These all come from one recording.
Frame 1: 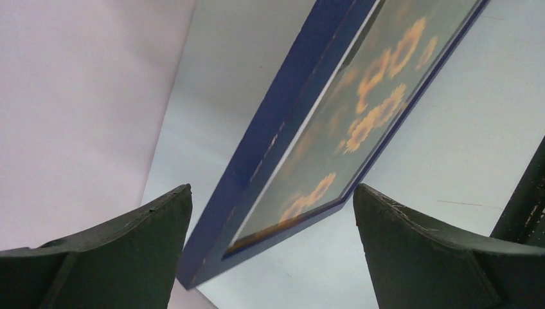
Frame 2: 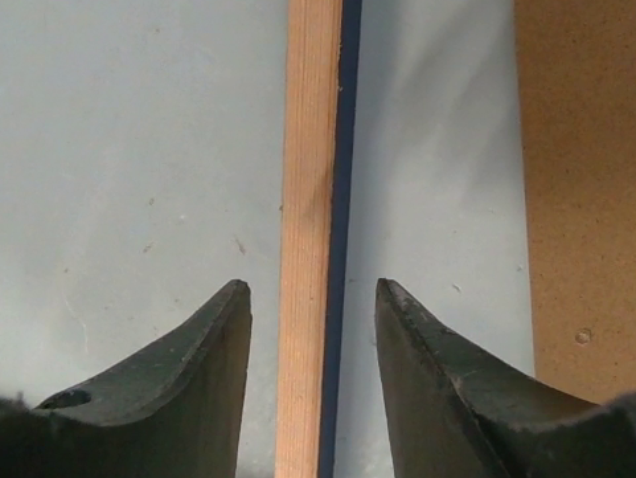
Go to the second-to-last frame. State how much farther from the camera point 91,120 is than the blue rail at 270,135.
42.4 cm.
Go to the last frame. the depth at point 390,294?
12.9 cm.
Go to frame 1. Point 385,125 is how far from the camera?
37.6 cm.
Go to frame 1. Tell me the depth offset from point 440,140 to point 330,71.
-24.7 cm.
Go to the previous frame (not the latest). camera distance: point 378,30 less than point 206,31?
Yep.
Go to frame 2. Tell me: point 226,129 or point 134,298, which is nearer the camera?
Point 226,129.
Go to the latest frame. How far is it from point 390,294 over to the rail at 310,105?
6.1 cm.
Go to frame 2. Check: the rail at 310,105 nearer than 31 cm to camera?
Yep.
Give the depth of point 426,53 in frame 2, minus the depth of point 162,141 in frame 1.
-56.4 cm.
